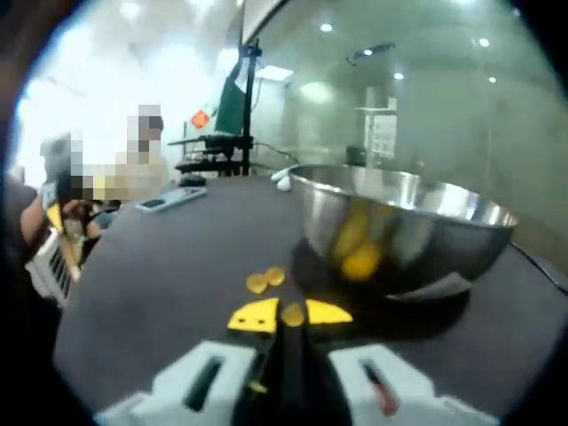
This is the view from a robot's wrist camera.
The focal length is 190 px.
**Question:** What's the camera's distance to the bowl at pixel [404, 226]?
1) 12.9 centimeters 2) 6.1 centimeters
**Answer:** 2

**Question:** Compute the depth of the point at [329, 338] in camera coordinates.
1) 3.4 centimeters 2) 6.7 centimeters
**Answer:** 2

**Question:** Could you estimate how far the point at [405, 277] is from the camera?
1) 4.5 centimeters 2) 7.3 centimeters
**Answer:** 2

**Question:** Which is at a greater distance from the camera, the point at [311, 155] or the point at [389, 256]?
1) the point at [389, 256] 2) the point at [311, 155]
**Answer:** 2

